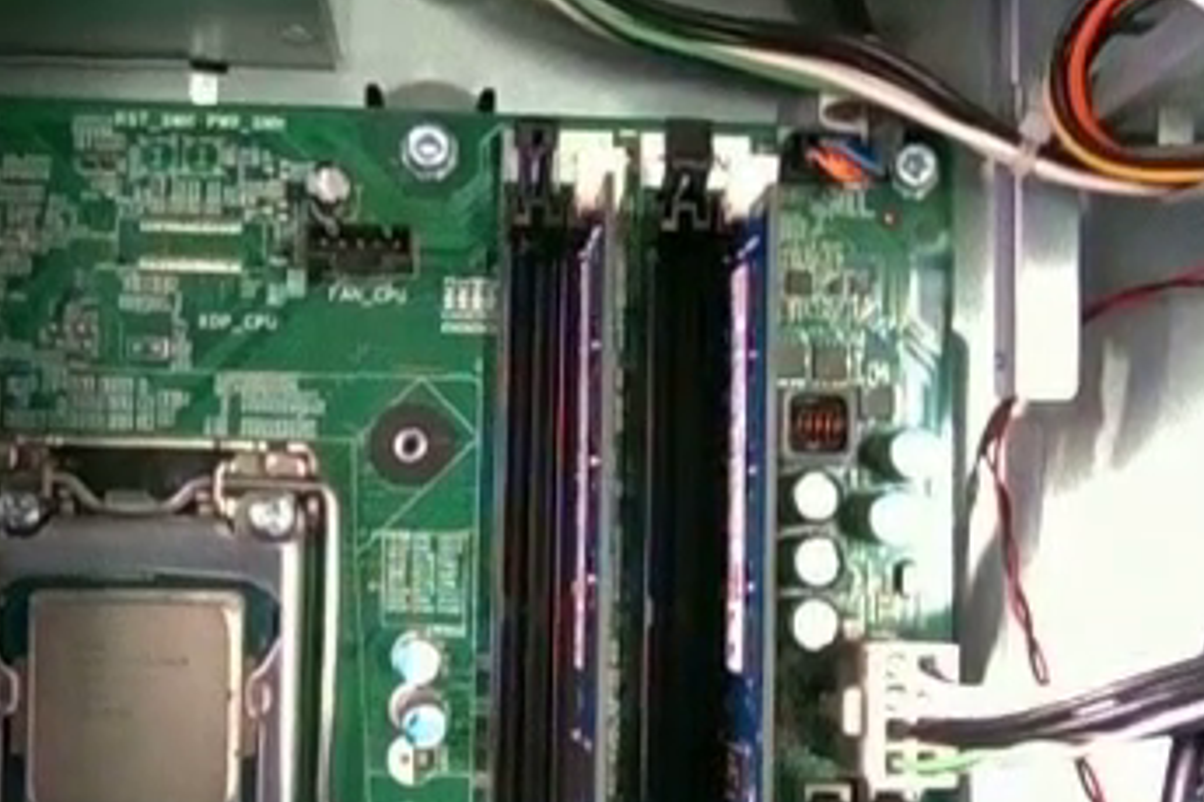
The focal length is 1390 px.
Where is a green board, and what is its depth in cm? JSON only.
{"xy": [61, 267], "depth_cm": 20.1}
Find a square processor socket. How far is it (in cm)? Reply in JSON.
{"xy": [131, 667], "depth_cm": 19.3}
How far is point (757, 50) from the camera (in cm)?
20.2
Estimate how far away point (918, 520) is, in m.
0.20
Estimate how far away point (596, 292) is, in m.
0.19
